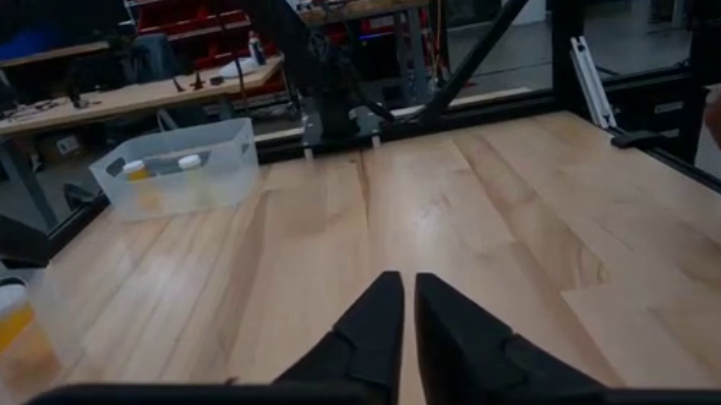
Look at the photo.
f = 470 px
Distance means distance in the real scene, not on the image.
The segment joining the spot at column 474, row 402 and the spot at column 75, row 31 has a length of 429cm.
Seen from the camera, of the spot at column 530, row 203 and the spot at column 145, row 83 the further one is the spot at column 145, row 83.
In this photo, of the spot at column 474, row 402 and the spot at column 413, row 58, the one closer to the camera is the spot at column 474, row 402.
The segment joining the spot at column 639, row 158 and the spot at column 413, row 58 has a length of 222cm.
The distance between the lens and the spot at column 97, row 226 is 63cm.
The distance between the lens and the spot at column 75, row 31 is 355cm.
The spot at column 639, row 158 sits 53cm from the camera.
